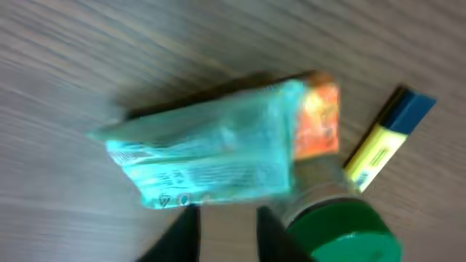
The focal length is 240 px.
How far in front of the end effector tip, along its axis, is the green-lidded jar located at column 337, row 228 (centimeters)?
3.0
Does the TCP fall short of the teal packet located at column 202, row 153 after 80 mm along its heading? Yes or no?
No
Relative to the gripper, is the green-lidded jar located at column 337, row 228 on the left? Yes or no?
No
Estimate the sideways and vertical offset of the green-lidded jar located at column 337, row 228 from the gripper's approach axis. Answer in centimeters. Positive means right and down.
(6.3, 3.9)
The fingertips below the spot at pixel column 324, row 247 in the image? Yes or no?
No
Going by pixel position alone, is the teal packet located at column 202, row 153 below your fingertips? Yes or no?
No
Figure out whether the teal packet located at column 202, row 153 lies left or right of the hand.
left
